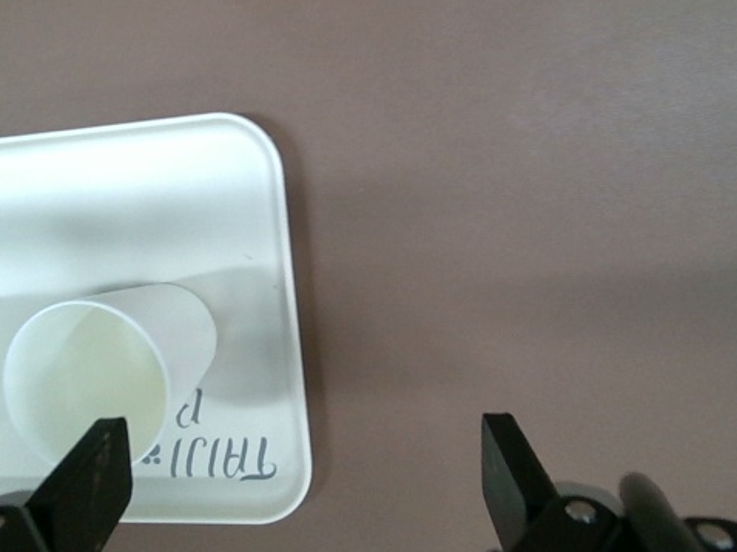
<question>On a centred gripper, which side is a bumper pad against the cup least needed, right or left?
A) right B) left</question>
<answer>A</answer>
<question>If someone wants to set a spoon beside the cup on the side opposite the gripper, which side, right or left, in the camera's view should they use?
A) right B) left</question>
<answer>B</answer>
<question>Rotate the picture 90 degrees anticlockwise: which edge, bottom or top, is the tray @ x=43, y=219 now closer to?
A) bottom B) top</question>
<answer>A</answer>
